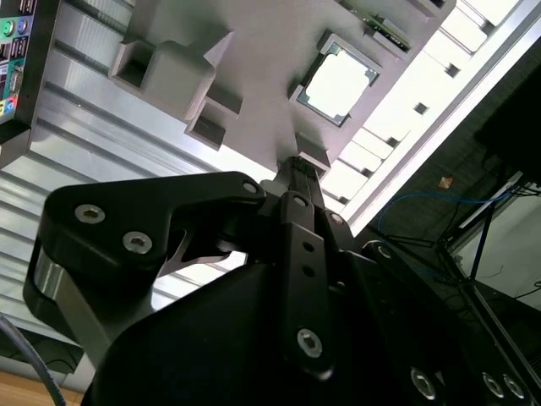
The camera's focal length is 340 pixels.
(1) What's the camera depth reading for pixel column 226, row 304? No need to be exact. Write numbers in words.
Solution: Seventy-three millimetres.
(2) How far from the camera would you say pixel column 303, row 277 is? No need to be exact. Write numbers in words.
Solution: Eighty-three millimetres.
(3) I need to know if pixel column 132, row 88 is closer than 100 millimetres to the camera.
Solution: No.
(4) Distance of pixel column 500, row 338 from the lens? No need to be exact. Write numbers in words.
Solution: Nine hundred forty-five millimetres.
